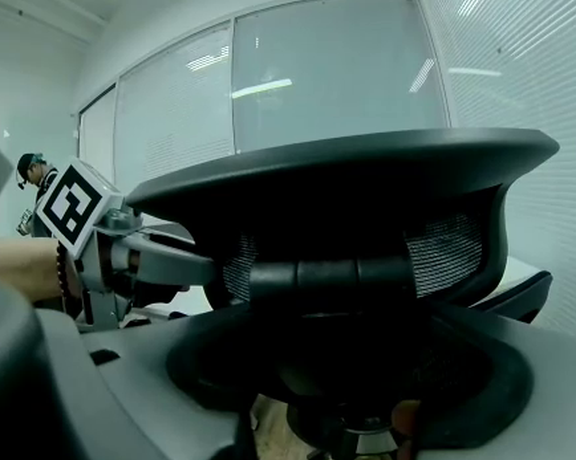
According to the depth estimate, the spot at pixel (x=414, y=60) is 74 centimeters from the camera.
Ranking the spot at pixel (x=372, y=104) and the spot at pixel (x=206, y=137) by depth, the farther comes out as the spot at pixel (x=206, y=137).
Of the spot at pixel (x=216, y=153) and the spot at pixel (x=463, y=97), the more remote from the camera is the spot at pixel (x=216, y=153).
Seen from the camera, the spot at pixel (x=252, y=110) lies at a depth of 108 centimeters.
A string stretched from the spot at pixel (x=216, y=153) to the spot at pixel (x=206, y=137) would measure 14 centimeters.
